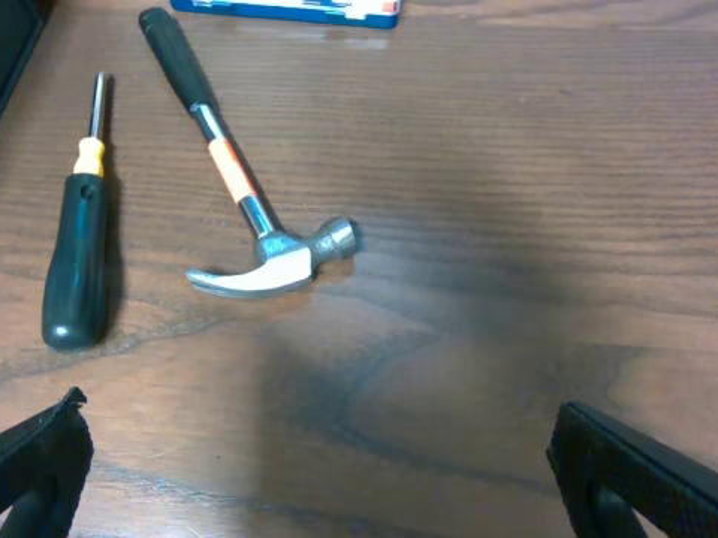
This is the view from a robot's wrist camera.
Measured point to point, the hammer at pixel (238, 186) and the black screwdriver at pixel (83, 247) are 2.6 inches apart.
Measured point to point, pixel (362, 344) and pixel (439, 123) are 4.6 inches apart.
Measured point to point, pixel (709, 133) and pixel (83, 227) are 11.3 inches apart.
